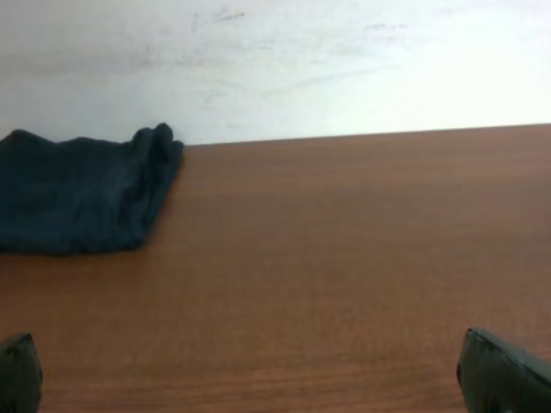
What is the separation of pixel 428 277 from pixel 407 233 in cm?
6.4

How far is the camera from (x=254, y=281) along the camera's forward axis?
37.7 centimetres

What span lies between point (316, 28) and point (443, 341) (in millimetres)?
406

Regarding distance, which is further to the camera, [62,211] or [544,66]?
[544,66]

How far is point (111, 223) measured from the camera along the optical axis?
1.389ft

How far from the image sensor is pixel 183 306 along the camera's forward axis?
0.355m

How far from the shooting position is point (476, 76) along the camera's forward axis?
588 mm

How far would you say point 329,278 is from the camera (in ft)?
1.231

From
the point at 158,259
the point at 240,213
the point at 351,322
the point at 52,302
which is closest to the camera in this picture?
the point at 351,322

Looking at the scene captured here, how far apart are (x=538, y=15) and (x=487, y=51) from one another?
68mm

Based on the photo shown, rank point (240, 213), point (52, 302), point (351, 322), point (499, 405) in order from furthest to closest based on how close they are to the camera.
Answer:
point (240, 213)
point (52, 302)
point (351, 322)
point (499, 405)

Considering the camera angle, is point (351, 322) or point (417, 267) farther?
point (417, 267)

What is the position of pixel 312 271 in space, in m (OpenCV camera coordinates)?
(0.032, 0.057, 0.383)

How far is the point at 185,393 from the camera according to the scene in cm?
28.6

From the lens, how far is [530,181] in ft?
1.621

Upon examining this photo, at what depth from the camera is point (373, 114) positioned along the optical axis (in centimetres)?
61.2

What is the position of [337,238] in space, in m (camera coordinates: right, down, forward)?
(0.059, 0.031, 0.423)

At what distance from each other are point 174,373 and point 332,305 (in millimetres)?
130

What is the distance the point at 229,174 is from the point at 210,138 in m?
0.104

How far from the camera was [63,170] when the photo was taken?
0.529 metres

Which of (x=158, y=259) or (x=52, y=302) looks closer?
(x=52, y=302)

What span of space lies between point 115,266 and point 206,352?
142 millimetres

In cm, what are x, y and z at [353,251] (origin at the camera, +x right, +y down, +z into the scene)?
(7.1, 4.2, 40.4)
